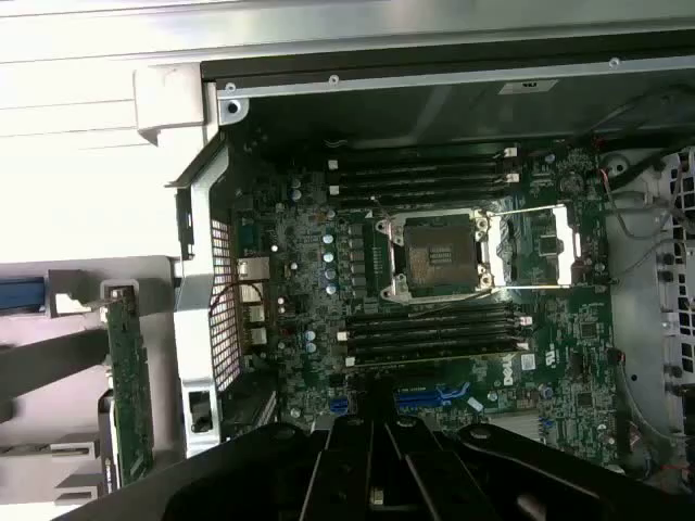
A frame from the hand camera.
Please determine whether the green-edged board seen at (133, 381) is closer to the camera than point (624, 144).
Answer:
yes
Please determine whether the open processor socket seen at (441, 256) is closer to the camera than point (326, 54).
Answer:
no
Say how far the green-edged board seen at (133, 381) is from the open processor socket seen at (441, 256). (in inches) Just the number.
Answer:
10.2
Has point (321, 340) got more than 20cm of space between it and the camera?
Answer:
yes
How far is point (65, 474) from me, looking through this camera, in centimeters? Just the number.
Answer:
36.1
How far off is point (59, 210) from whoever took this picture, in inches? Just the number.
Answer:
14.6
